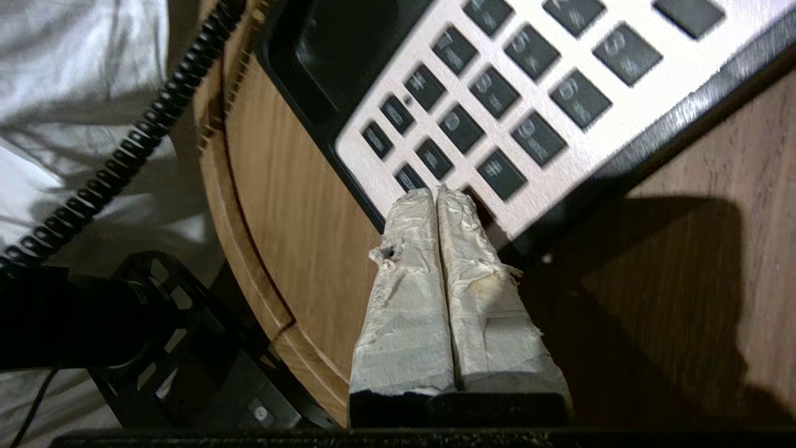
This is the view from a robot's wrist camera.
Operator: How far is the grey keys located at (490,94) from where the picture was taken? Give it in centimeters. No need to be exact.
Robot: 12 centimeters
